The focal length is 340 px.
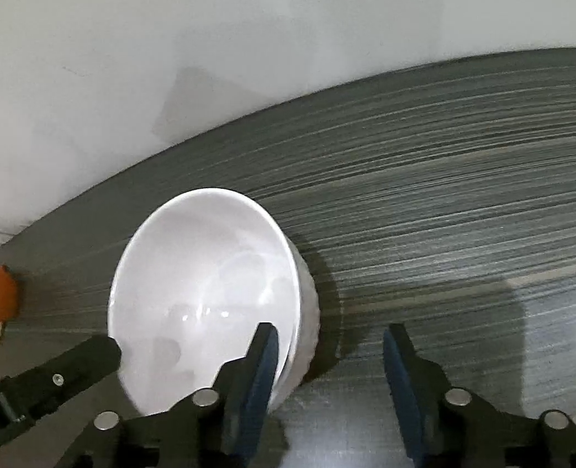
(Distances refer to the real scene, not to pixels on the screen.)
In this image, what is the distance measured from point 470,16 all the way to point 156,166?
258 millimetres

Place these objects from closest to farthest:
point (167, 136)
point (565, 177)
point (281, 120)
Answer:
point (565, 177)
point (281, 120)
point (167, 136)

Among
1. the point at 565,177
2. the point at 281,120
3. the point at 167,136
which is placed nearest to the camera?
the point at 565,177

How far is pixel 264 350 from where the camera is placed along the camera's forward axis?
101mm

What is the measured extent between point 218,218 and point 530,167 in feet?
0.539

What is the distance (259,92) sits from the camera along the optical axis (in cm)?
21.9

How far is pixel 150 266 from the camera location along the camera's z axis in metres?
0.174

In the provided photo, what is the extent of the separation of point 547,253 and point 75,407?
0.374 meters

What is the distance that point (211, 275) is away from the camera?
0.190 metres

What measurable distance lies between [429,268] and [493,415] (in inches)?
3.86

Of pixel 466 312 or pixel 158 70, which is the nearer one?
pixel 466 312

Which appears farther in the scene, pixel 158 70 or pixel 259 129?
pixel 259 129

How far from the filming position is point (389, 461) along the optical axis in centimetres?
13.2

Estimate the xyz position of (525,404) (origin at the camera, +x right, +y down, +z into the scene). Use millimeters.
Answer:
(105, 78, 113)

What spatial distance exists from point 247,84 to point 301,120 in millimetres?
44

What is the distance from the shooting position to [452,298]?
0.476 ft

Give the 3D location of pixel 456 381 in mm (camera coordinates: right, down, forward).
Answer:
(75, 68, 132)

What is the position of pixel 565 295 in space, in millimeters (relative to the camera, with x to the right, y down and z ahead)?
(129, 28, 119)

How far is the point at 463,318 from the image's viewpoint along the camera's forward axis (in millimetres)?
140

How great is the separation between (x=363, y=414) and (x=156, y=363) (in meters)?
0.111

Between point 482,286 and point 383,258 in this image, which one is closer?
point 482,286

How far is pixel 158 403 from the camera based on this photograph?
0.484 ft

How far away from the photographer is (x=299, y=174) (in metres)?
0.205
